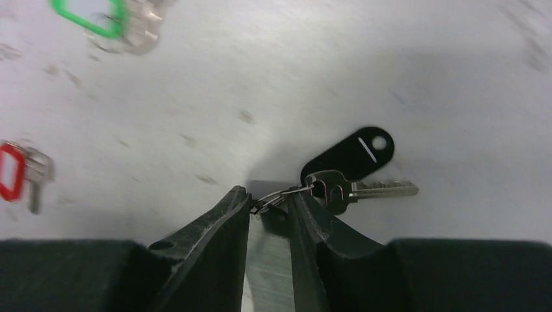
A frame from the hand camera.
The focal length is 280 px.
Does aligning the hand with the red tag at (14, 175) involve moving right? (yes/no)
no
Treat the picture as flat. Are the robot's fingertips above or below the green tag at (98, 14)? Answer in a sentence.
In the picture, the robot's fingertips are below the green tag at (98, 14).
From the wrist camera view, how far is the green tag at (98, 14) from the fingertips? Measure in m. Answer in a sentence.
It measures 0.128 m.
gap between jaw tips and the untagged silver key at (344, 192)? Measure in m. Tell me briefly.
About 0.039 m.
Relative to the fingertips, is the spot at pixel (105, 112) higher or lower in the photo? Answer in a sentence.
In the photo, the spot at pixel (105, 112) appears higher than the fingertips.
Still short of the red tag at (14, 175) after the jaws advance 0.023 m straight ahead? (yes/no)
yes
